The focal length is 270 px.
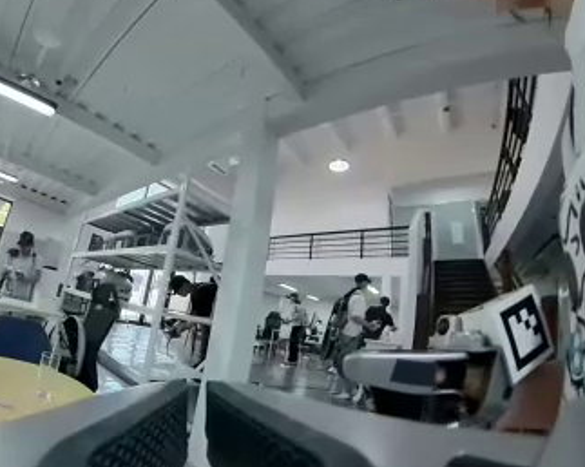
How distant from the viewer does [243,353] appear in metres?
1.784

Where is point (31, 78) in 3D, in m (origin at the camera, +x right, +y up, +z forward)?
(-1.928, 1.326, 1.348)

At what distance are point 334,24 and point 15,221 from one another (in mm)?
6011

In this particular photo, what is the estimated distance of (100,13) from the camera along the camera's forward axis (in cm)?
134.3

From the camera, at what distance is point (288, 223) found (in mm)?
9038

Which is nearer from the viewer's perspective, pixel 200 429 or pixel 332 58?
pixel 200 429

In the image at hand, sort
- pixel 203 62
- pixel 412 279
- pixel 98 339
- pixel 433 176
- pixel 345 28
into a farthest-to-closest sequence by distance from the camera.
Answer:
pixel 433 176 → pixel 412 279 → pixel 203 62 → pixel 345 28 → pixel 98 339

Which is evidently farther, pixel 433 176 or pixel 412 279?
pixel 433 176

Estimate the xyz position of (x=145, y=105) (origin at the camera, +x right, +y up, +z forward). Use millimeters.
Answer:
(-1391, 1340, 2349)

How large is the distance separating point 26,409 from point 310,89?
2.548 metres

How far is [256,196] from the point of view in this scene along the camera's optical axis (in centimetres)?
205.5

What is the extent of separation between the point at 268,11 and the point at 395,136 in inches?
291.04

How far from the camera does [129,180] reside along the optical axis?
130.57 inches

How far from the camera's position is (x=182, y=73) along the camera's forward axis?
6.642 ft

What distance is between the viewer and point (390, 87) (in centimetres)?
192.3

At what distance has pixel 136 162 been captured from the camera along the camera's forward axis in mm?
3252

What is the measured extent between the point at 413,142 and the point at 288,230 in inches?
182.39

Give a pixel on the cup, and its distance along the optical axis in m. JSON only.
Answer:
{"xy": [46, 364], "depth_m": 0.558}
